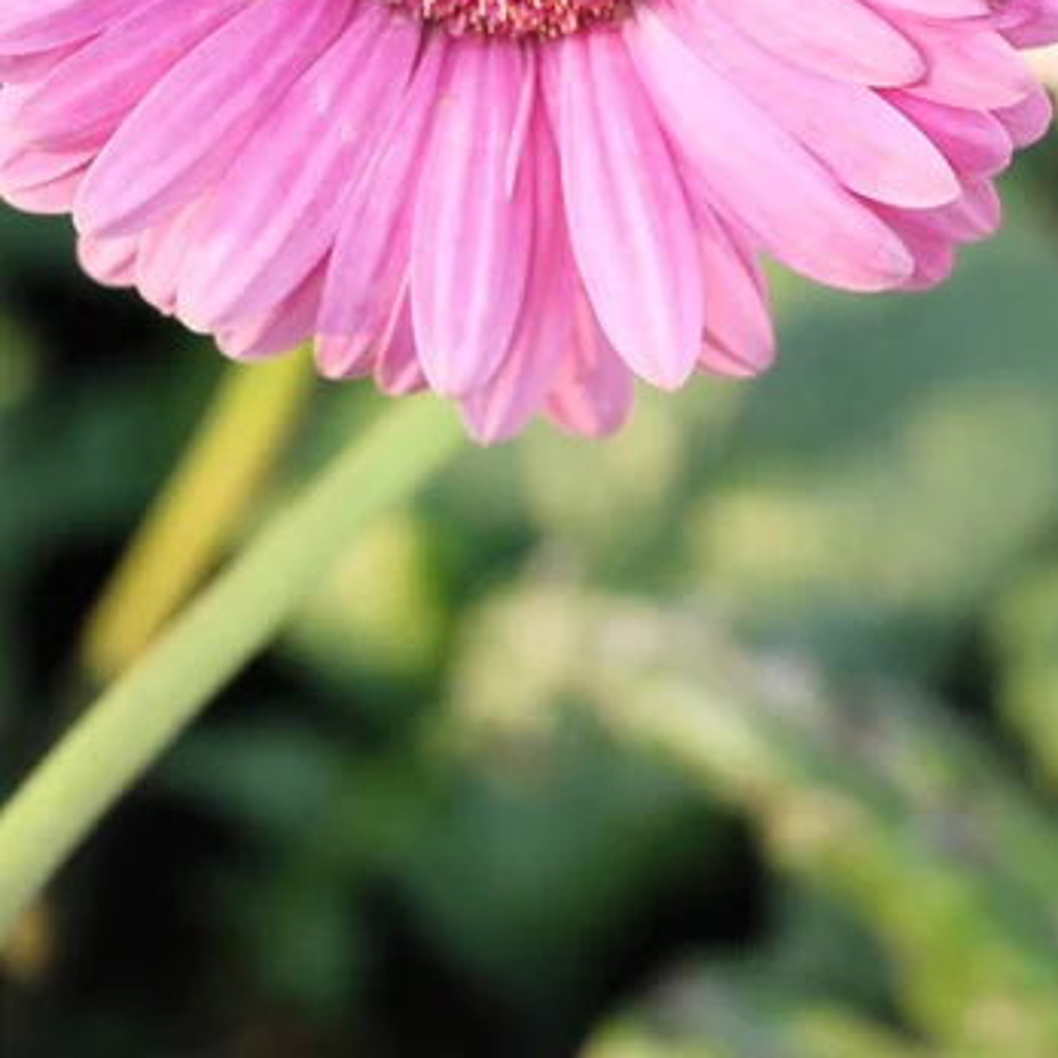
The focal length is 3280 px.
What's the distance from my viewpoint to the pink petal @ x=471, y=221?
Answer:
25.6 cm
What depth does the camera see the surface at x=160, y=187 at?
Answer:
24.4 cm
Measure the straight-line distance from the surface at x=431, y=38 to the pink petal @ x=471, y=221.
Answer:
2.2 cm
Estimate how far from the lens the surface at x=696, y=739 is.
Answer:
35.0 cm
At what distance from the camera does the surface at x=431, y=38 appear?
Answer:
27.2 cm
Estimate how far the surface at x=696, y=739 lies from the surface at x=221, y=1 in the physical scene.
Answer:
12.6 cm
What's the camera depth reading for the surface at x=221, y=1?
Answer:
25.7 cm
